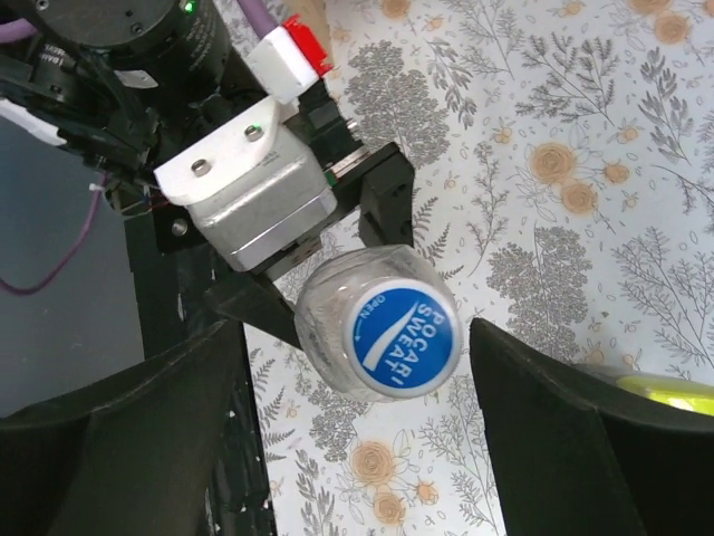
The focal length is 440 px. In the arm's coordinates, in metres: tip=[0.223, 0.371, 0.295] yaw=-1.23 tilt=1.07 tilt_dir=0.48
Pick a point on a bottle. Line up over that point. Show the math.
Bottle: at (377, 326)
Going straight down, the gripper lands at: (428, 343)
Offset right in the picture ≈ 0.017 m (as if seen from straight overhead; perspective puts the point's pixel left of the landing spot)
Offset up in the picture ≈ -0.002 m
Picture right, in the arm's axes = (cos(yaw), sin(yaw)) = (cos(-1.23), sin(-1.23)) = (0.334, -0.942)
Picture up, in the arm's axes = (-sin(yaw), cos(yaw)) = (0.942, 0.334)
Move = offset right · picture right + offset up · picture up = 0.017 · (0.334, -0.942) + (-0.002) · (0.942, 0.334) = (0.004, -0.017) m
Target = tip + move = (0.223, 0.371) + (0.004, -0.017) = (0.227, 0.354) m
Length of the move = √(0.004² + (-0.017)²) = 0.017 m
Lined up before the move (within 0.02 m)? 0.017 < 0.02, so yes
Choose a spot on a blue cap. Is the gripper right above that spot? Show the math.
Blue cap: at (403, 335)
Going straight down, the gripper lands at: (428, 343)
Offset right in the picture ≈ 0.023 m (as if seen from straight overhead; perspective puts the point's pixel left of the landing spot)
Offset up in the picture ≈ -0.004 m
Picture right, in the arm's axes = (cos(yaw), sin(yaw)) = (cos(-1.23), sin(-1.23)) = (0.334, -0.942)
Picture up, in the arm's axes = (-sin(yaw), cos(yaw)) = (0.942, 0.334)
Move = offset right · picture right + offset up · picture up = 0.023 · (0.334, -0.942) + (-0.004) · (0.942, 0.334) = (0.004, -0.023) m
Target = tip + move = (0.223, 0.371) + (0.004, -0.023) = (0.227, 0.348) m
Length of the move = √(0.004² + (-0.023)²) = 0.023 m
Lined up (within 0.02 m)? 0.023 ≥ 0.02, so no
